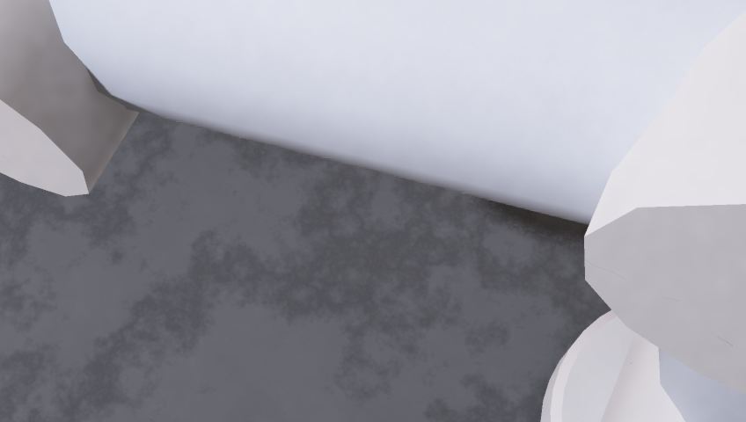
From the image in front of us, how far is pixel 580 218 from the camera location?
0.186 m

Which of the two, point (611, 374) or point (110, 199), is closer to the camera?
point (611, 374)

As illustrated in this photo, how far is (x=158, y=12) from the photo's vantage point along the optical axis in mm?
193

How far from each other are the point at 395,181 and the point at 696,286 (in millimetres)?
324

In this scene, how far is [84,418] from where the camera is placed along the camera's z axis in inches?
17.27

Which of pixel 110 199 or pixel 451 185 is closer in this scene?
pixel 451 185

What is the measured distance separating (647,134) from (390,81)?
0.154 ft

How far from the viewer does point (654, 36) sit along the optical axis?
154mm

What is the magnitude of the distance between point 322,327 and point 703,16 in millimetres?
322

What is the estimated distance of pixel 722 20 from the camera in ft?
0.492

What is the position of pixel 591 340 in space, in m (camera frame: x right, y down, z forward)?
(0.093, 0.055, 0.413)

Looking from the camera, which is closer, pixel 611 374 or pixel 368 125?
pixel 368 125

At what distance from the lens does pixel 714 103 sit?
0.467 feet

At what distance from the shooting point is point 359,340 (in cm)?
45.0

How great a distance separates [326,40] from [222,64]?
0.083 ft

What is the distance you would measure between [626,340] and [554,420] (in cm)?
4.6

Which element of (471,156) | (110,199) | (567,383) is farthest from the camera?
(110,199)

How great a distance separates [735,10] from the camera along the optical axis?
149 millimetres

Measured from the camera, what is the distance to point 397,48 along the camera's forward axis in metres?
0.172

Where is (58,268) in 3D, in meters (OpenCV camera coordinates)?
(-0.150, 0.027, 0.464)

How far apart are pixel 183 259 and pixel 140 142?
67 millimetres

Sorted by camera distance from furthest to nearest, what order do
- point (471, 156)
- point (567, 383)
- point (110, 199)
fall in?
point (110, 199)
point (567, 383)
point (471, 156)

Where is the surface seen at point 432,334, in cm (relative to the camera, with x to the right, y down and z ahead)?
(2.8, 5.7, 45.1)
